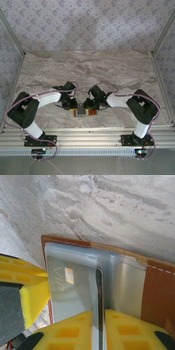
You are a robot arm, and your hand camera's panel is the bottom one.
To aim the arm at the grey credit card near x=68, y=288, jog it 0.022 meters to the left and 0.010 meters up.
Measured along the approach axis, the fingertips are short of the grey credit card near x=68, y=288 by 0.017 meters.
